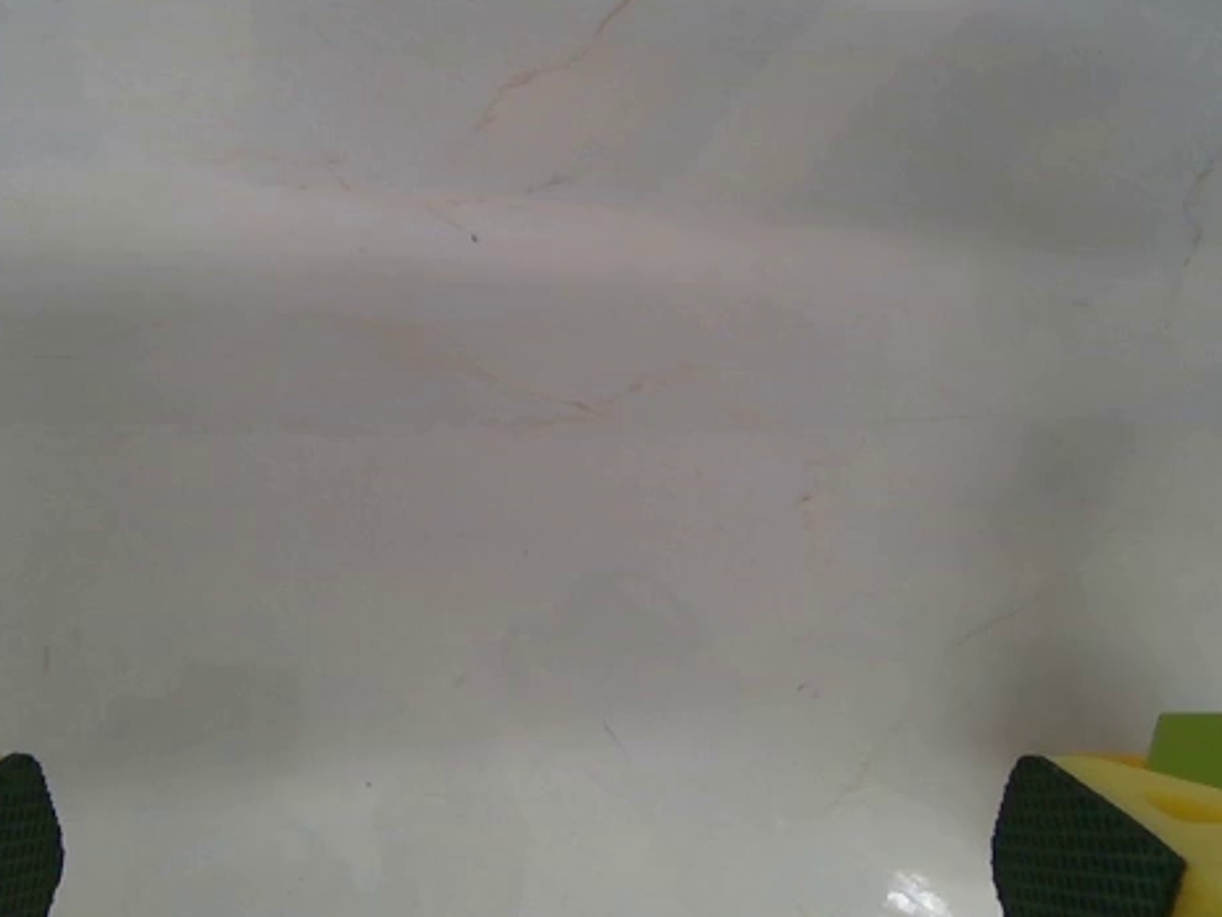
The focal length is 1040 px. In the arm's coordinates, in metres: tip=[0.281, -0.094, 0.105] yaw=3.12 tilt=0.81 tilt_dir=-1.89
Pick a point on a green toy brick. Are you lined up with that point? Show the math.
Green toy brick: at (1196, 747)
Where the gripper would land if lowered vertically: (373, 787)
Gap right in the picture ≈ 0.139 m
Gap up in the picture ≈ 0.005 m
Picture right, in the arm's axes = (cos(yaw), sin(yaw)) = (cos(3.12), sin(3.12)) = (-1.000, 0.022)
Picture up, in the arm's axes = (-sin(yaw), cos(yaw)) = (-0.022, -1.000)
Move = gap right × picture right + gap up × picture up = 0.139 × (-1.000, 0.022) + 0.005 × (-0.022, -1.000) = (-0.139, -0.002) m
Goal = tip + move = (0.281, -0.094) + (-0.139, -0.002) = (0.142, -0.096) m
Length of the move = √((-0.139)² + (-0.002)²) = 0.139 m
Lined up (within 0.02 m)? 0.139 ≥ 0.02, so no
